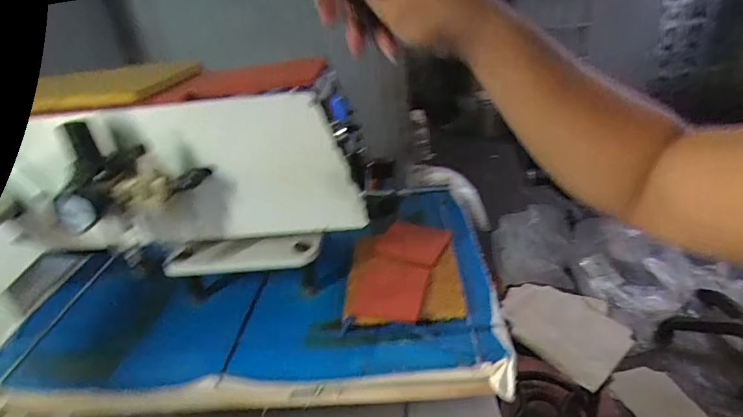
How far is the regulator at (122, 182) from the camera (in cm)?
41.9
